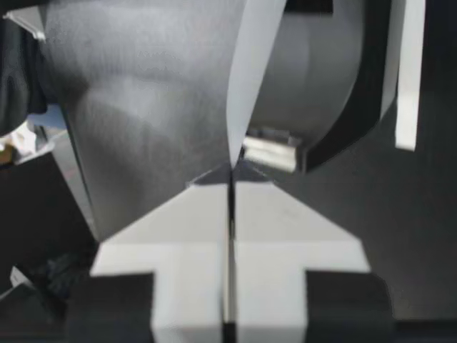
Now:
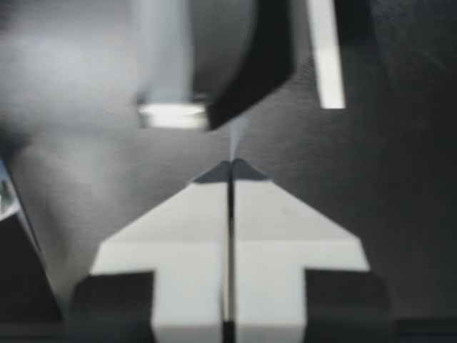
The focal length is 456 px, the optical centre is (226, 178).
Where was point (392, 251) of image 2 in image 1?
[435, 273]
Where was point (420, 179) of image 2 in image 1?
out of view
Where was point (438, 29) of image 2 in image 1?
out of view
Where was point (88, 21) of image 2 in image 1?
[168, 18]
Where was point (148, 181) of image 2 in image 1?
[209, 169]
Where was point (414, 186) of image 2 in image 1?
out of view
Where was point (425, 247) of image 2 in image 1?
out of view
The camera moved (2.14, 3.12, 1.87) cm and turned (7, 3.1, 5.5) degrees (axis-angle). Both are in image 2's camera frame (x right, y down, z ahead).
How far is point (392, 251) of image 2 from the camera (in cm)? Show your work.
Same point in image 1: (435, 273)
Lens distortion: small
Corrected for the turn = (435, 273) rotated by (-7, -3.1, -5.5) degrees = (422, 310)
Disparity in y = 310 - 251 = 59 px
Pixels from centre = 310 - 178 = 132 px
Depth = (focal length * move down - pixels from centre * move ahead) / disparity = (456 * 3.12 - 132 * 1.87) / 59 = (1422.72 - 246.84) / 59 = 1175.88 / 59 = 19.9 cm
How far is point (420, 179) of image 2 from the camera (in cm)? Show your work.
Same point in image 1: out of view, so can't triangulate
Depth: about 17.8 cm
